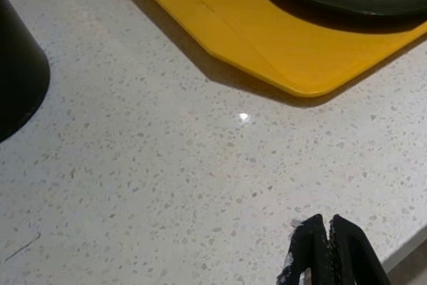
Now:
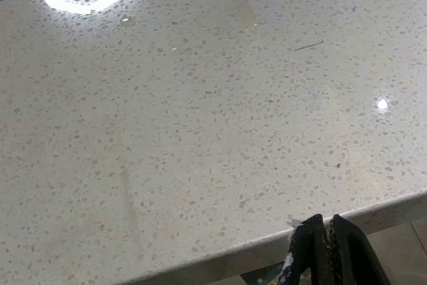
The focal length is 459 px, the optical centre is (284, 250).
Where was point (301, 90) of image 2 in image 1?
out of view
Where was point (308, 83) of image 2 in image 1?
out of view
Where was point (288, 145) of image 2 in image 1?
out of view
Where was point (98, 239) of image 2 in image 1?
out of view
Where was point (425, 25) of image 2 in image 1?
[162, 169]
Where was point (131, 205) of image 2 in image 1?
out of view
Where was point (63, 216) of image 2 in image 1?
out of view
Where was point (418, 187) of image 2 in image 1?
out of view
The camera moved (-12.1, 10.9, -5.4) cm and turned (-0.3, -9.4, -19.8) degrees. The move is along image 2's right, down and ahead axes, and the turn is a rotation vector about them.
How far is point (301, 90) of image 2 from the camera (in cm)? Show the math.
In image 1: out of view, so can't triangulate
Depth ≈ 33.2 cm
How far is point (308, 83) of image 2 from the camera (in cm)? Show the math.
In image 1: out of view, so can't triangulate
Depth ≈ 33.5 cm
